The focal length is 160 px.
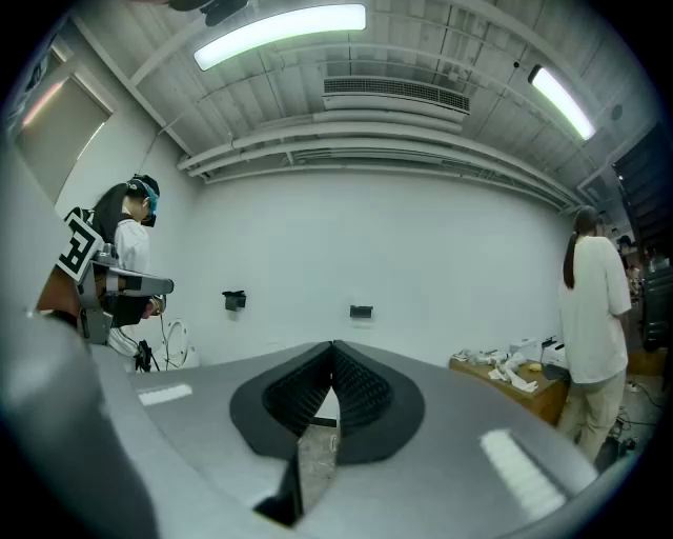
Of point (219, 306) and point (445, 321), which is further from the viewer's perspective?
point (219, 306)

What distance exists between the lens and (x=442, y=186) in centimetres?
154.1

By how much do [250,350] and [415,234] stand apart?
6.583ft

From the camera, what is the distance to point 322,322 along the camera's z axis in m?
1.378

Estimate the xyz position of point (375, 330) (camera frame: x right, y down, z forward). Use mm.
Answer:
(351, 556, 1320)

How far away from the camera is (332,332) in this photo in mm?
1354

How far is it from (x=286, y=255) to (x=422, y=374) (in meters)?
1.581

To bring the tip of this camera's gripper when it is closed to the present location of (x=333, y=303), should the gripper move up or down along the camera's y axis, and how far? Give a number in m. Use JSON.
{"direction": "down", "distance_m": 0.278}

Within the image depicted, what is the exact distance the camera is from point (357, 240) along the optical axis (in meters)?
1.498

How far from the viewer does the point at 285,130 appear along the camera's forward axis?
46.90 inches

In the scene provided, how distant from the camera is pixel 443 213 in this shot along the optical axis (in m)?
1.470

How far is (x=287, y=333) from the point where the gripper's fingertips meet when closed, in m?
1.468

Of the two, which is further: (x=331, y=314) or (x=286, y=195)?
(x=286, y=195)

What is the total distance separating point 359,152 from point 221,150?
5.094 feet

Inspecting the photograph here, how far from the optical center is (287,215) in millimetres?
1638

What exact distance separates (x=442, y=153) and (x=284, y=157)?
1.825 m

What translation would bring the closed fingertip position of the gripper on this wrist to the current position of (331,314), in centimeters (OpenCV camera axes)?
(-3.1, 37.1, 127.9)

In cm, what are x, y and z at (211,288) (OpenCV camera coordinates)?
(-142.5, 25.6, 155.0)

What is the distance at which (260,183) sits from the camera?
178.3 cm

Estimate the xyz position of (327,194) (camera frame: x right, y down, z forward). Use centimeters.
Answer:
(-9.2, -79.3, 164.8)

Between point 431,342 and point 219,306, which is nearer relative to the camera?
point 431,342

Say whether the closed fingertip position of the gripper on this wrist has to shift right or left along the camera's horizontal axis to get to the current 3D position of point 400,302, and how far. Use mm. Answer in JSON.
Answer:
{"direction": "right", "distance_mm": 579}

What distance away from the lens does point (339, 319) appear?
4.494 feet

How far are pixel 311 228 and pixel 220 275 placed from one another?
116.9 centimetres

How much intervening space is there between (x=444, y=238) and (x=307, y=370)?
1770 millimetres
